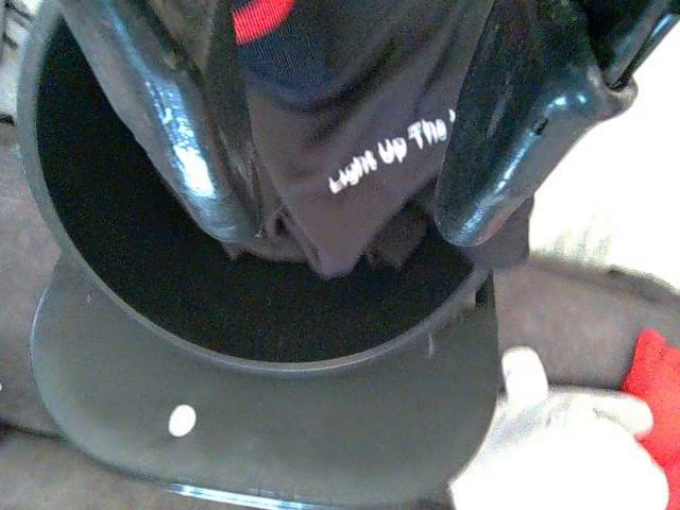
1. closest to cam between pixel x=143, y=470 and the bunched dark garment near x=351, y=138?
The bunched dark garment near x=351, y=138 sits closer.
2. What is the direct line distance between pixel x=184, y=459 and the bunched dark garment near x=351, y=138?
Estimated: 27 cm.
3. how far is it pixel x=495, y=142 to pixel x=556, y=356
That's roughly 67 cm.
4. Please compute the straight-line distance between pixel x=347, y=452 and pixel x=143, y=470.
Estimated: 16 cm.
5. please estimate depth for pixel x=373, y=132
It's roughly 25 cm from the lens.
